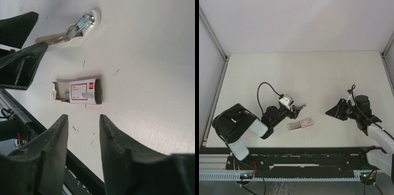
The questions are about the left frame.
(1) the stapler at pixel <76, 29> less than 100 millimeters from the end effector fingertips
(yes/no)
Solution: no
